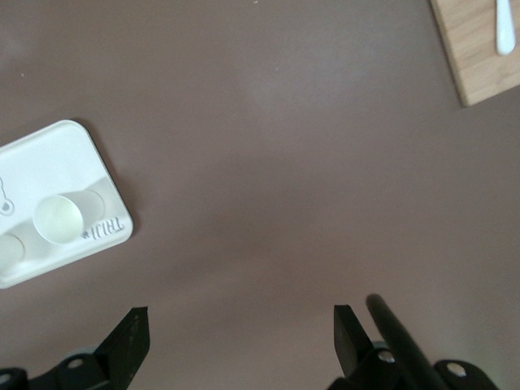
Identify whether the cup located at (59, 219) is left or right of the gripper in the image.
left
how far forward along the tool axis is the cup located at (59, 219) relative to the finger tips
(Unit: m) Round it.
0.32
